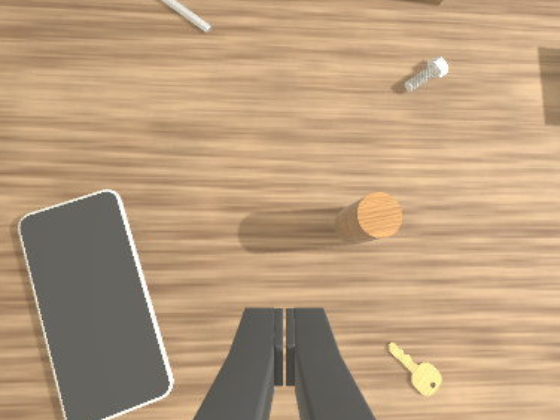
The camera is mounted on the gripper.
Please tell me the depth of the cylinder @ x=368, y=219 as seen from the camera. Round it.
33 cm.
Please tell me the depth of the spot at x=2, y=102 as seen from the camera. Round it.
38 cm.
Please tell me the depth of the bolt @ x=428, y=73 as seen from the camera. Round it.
41 cm.
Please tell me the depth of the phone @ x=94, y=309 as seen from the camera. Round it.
36 cm.
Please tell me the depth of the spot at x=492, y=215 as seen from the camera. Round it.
41 cm.
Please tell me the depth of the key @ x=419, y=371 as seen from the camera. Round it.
39 cm.
